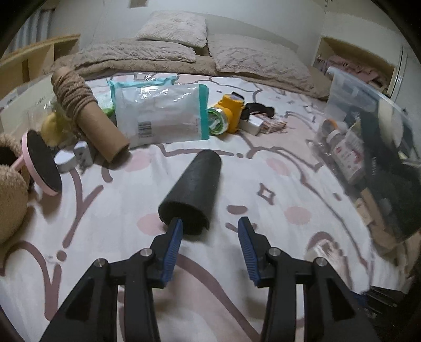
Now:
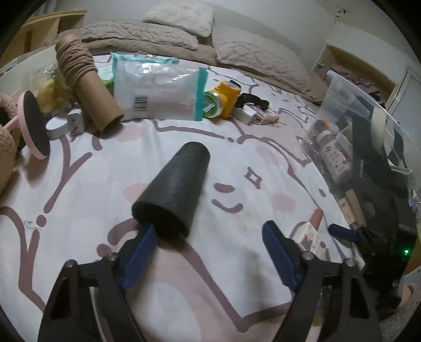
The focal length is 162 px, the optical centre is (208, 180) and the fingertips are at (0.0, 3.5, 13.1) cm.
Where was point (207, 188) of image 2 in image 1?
[220, 211]
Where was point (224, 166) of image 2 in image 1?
[236, 186]
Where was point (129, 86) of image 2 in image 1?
[131, 113]
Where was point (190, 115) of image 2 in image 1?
[196, 135]
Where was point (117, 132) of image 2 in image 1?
[125, 161]
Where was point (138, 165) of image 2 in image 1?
[149, 194]
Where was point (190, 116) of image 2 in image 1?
[197, 136]
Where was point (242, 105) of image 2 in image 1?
[247, 116]
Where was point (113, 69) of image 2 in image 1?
[112, 97]
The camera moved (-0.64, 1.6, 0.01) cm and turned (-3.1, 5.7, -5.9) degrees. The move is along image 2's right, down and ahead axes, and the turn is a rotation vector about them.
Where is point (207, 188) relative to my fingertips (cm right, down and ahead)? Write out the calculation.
In image 1: (220, 211)
Lens distortion: too large to triangulate
Depth by eye ≈ 17.1 cm
Right of the camera = (x - centre x) × depth / focal length = (207 - 208) × 17.1 / 162 = -0.1 cm
Down from the camera = (y - centre y) × depth / focal length = (188 - 180) × 17.1 / 162 = 0.8 cm
Offset = (right, down, depth) - fingertips = (-0.1, 0.8, 17.1) - (0.0, 3.5, 13.1) = (-0.1, -2.7, 4.0) cm
Is that point where the fingertips would close? no
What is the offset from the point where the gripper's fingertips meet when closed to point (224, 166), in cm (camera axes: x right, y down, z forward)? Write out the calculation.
In image 1: (236, 186)
Lens distortion: small
With the camera's turn undone = (236, 186) rotated by (3.1, -5.7, 5.9) degrees = (219, 179)
Shift in y = 179 - 166 = 13 px
Pixels from centre = 179 - 180 = -1 px
Depth = (focal length × move down - pixels from centre × move ahead) / shift = (162 × 1.6 - (-1) × 0.01) / 13 = (259.2 - (-0.01)) / 13 = 259.21 / 13 = 19.9 cm
Right of the camera = (x - centre x) × depth / focal length = (224 - 208) × 19.9 / 162 = 2.0 cm
Down from the camera = (y - centre y) × depth / focal length = (166 - 180) × 19.9 / 162 = -1.7 cm
Offset = (right, down, depth) - fingertips = (2.0, -1.7, 19.9) - (0.0, 3.5, 13.1) = (2.0, -5.2, 6.8) cm
Is that point where the fingertips would close? no
